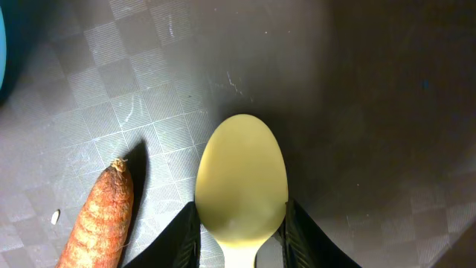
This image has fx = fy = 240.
- For the TCP to reach the pale yellow spoon at [241, 179], what translation is needed in the TCP frame?
- For the jaws to reach the pale yellow spoon at [241, 179], they need to travel 2 mm to the right, 21 mm up and 2 mm back.
- Estimate how far the rough orange carrot at [100, 218] sits to the left or right of the gripper tips.
- Lining my fingers up with the rough orange carrot at [100, 218] takes a sideways move of 45 mm to the left.
- Determine the vertical component, in the gripper camera image, of the rough orange carrot at [100, 218]'s offset from the gripper's pointing line.
- The tool-frame vertical offset from the gripper line to the rough orange carrot at [100, 218] comes out to 12 mm up.
